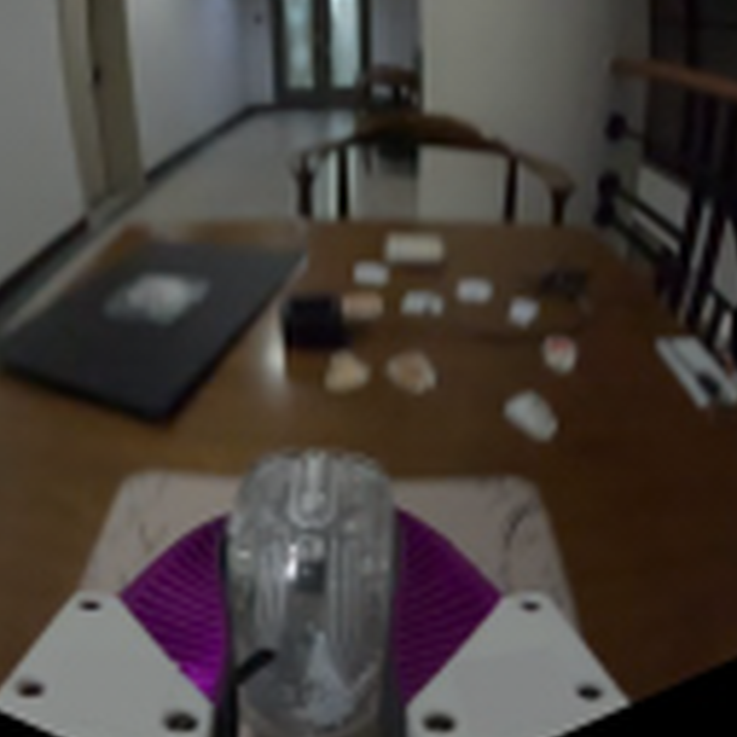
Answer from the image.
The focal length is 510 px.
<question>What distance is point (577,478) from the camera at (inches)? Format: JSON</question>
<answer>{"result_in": 12.5}</answer>
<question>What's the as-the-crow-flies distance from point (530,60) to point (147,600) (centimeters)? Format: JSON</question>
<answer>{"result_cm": 159.8}</answer>
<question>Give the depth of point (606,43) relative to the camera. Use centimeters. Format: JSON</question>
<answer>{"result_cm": 117.1}</answer>
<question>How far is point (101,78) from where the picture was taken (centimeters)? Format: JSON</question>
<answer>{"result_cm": 281.1}</answer>
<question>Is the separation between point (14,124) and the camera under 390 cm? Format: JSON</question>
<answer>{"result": true}</answer>
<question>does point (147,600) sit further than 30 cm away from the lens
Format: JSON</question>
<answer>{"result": false}</answer>
